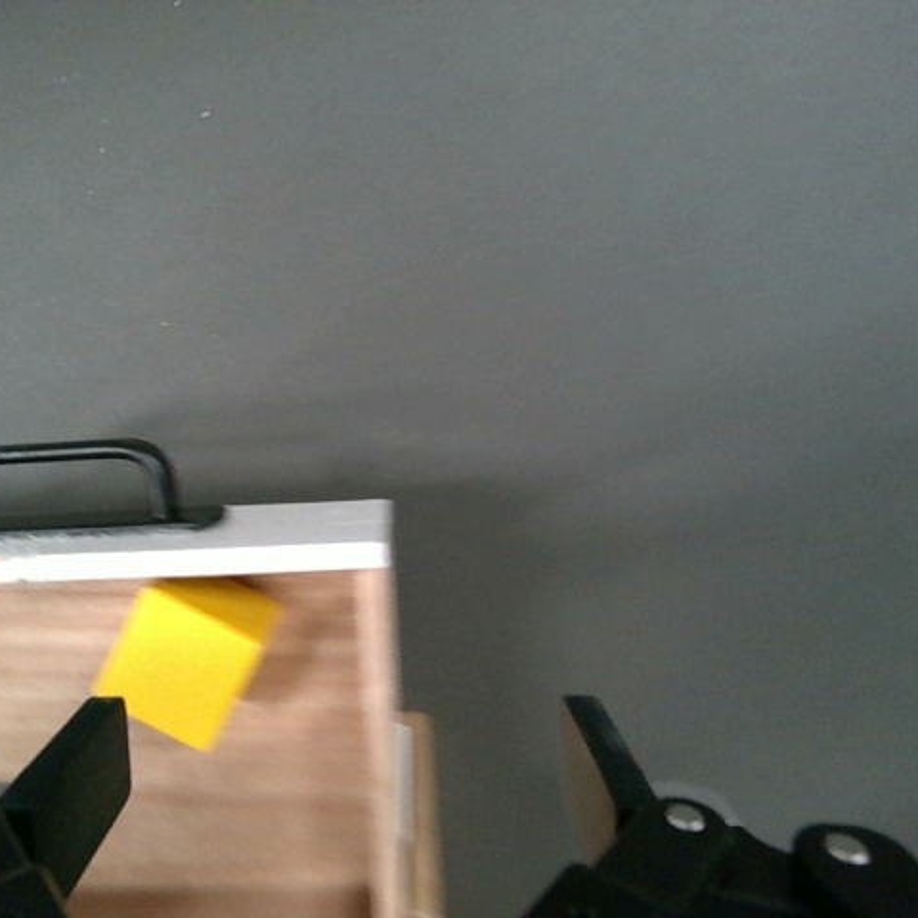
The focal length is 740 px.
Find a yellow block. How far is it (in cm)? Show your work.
Location: (192, 641)
Opposite edges: (126, 620), (248, 681)
Size in the image = √((248 - 126)² + (681 - 620)²) = 136 px
Actual size ≈ 5.1 cm
Depth = focal length · actual size / size in the image = 740 · 5.1 / 136 = 27.7 cm
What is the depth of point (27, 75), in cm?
39.2
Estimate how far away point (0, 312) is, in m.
0.41
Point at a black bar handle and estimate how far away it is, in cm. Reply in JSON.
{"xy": [146, 454], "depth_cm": 27.9}
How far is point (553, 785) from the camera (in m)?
0.46
